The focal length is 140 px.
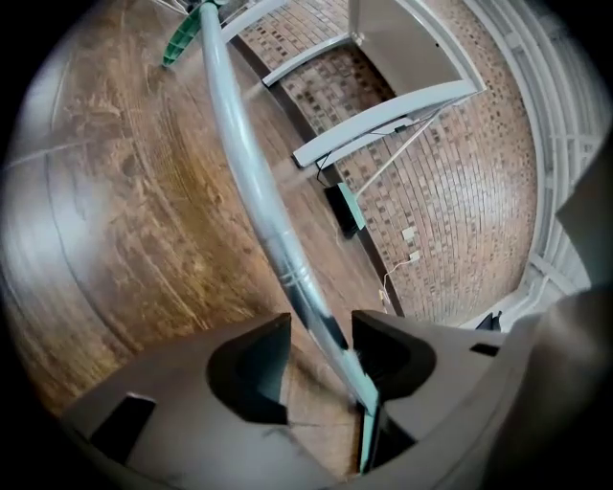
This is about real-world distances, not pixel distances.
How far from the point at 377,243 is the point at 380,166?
1.888 ft

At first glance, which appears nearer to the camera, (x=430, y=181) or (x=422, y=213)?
(x=430, y=181)

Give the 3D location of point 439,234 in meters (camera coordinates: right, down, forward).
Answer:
(1.052, -0.067, 0.962)

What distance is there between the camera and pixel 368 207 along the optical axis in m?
0.970

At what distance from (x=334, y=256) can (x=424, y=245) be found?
1.129 meters

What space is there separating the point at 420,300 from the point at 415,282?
0.331 meters

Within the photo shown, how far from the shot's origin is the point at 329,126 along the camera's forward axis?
76.1 cm

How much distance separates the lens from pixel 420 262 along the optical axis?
43.36 inches

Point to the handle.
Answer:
(243, 162)

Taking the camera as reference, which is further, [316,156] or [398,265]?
[398,265]

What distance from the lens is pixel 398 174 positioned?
2.726 feet

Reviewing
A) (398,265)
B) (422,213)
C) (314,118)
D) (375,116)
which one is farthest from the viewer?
(398,265)

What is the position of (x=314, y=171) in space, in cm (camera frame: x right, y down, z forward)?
(1.5, -33.4, 63.4)

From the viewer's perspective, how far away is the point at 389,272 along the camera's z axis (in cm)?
119.3

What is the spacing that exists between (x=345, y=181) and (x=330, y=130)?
594 millimetres

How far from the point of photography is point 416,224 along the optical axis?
96.4 cm

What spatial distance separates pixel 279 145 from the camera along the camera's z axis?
13.24 inches

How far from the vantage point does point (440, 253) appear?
1.028m
